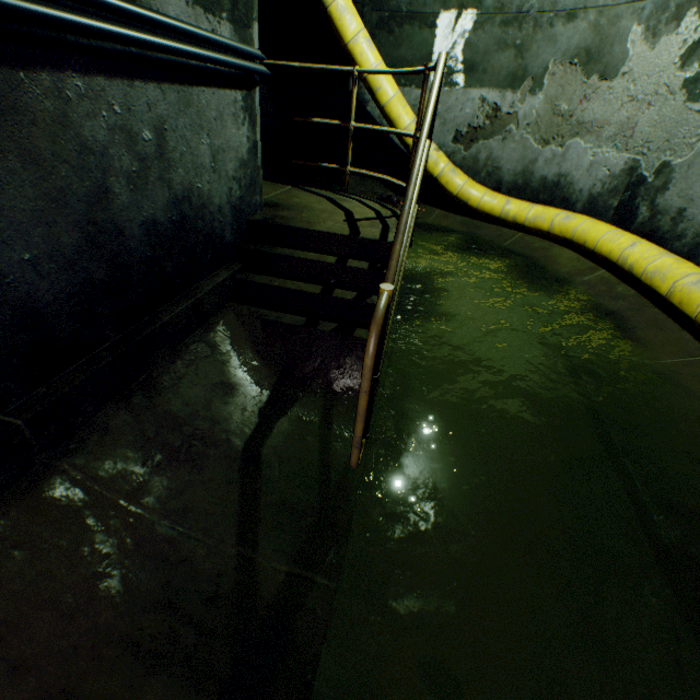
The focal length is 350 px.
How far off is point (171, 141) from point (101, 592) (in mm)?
2245

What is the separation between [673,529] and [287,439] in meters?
2.23

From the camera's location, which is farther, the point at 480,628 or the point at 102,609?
the point at 480,628

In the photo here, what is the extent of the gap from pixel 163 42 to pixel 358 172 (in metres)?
2.83

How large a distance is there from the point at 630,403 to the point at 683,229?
8.80ft

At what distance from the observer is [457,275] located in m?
5.16

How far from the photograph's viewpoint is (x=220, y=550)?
159cm

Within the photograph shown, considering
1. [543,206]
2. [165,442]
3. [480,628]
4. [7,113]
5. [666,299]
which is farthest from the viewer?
[543,206]

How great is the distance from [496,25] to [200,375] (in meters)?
6.81

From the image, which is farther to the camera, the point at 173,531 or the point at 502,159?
the point at 502,159

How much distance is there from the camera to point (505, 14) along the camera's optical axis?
5.23 meters

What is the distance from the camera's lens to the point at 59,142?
1.44 m

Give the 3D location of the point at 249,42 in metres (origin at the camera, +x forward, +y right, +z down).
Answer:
(2.56, -0.73, -2.25)

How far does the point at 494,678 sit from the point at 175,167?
9.92 ft

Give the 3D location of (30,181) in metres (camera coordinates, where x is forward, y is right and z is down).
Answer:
(1.36, -1.24, -0.66)

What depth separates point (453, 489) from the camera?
2.16 metres

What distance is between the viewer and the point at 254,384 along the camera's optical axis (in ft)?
7.88

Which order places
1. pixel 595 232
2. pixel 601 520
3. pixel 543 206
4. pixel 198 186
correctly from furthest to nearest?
1. pixel 543 206
2. pixel 595 232
3. pixel 198 186
4. pixel 601 520

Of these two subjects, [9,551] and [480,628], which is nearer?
[9,551]

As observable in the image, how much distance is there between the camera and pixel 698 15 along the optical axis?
12.4ft

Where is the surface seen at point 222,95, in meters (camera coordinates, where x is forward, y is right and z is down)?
(2.39, -0.87, -1.74)

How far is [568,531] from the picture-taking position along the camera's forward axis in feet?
6.57

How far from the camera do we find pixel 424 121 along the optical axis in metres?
2.03
